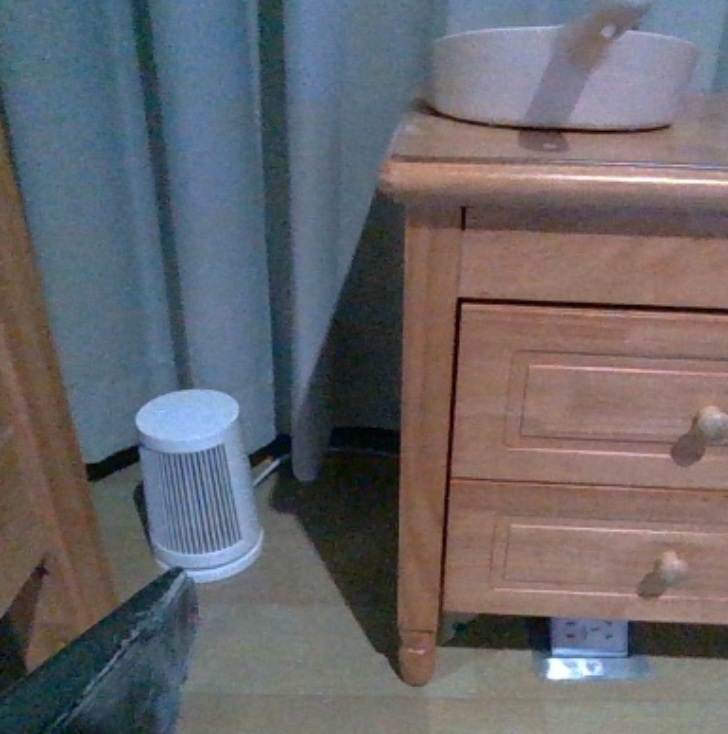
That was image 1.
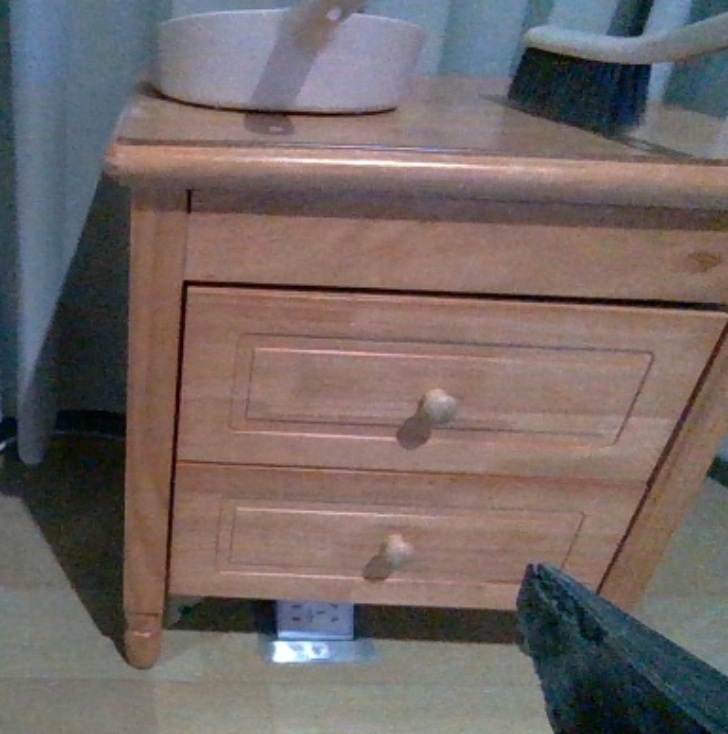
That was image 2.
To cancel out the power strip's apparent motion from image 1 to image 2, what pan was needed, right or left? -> left
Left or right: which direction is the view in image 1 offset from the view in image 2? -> left
